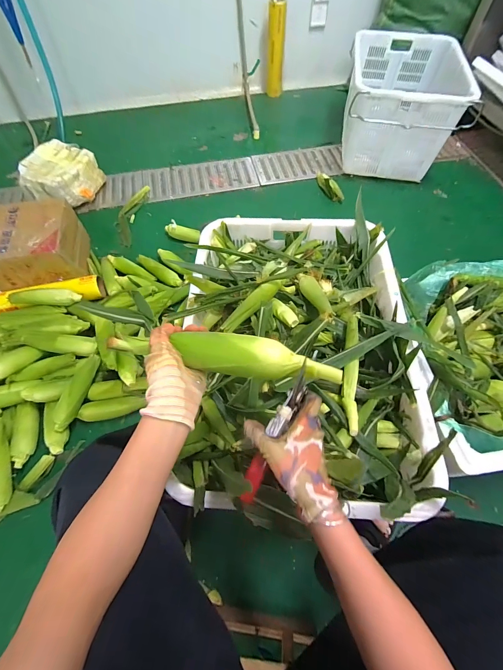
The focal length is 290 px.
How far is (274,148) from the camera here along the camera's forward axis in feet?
5.33

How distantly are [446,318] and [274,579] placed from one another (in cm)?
74.1

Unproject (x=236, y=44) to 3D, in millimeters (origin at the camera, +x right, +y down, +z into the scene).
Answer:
(-84, -1688, 1662)

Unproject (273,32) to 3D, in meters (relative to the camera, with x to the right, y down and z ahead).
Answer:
(0.119, -1.659, 1.569)

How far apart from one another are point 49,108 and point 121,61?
0.49 m

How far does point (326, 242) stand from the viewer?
0.81 meters

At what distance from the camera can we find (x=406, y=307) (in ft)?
2.20

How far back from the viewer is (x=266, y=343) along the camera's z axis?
0.37m

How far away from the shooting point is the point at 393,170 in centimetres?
134.1

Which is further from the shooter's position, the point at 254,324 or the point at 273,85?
the point at 273,85

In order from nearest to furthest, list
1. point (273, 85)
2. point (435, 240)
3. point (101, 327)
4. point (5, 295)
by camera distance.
point (101, 327)
point (5, 295)
point (435, 240)
point (273, 85)

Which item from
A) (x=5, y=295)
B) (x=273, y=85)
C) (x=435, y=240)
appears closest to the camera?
(x=5, y=295)

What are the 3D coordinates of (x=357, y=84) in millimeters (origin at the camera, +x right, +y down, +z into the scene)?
(421, -994, 1135)

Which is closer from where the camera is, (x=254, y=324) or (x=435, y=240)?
(x=254, y=324)

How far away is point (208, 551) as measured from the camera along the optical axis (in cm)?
70.4

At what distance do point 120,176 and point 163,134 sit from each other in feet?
1.35

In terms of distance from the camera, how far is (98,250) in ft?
3.92

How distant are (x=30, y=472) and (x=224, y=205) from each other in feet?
4.26

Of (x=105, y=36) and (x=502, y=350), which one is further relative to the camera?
(x=105, y=36)

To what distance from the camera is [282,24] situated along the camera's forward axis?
154.7cm

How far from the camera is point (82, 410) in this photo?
0.82 metres

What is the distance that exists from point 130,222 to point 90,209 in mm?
253

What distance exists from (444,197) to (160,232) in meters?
1.32
